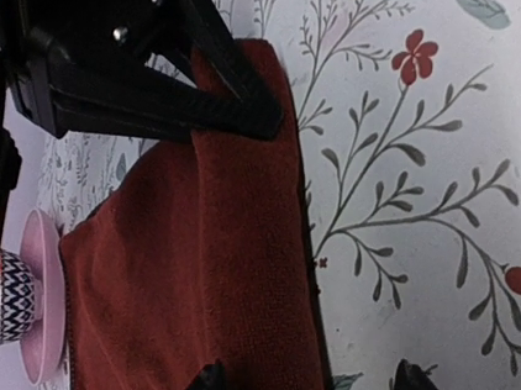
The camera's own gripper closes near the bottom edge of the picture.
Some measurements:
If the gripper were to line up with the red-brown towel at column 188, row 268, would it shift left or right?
left

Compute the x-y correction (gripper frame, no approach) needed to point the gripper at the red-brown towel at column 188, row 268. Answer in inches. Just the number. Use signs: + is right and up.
(-2.2, -1.3)

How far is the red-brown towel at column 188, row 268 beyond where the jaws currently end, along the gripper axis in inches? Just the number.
3.4

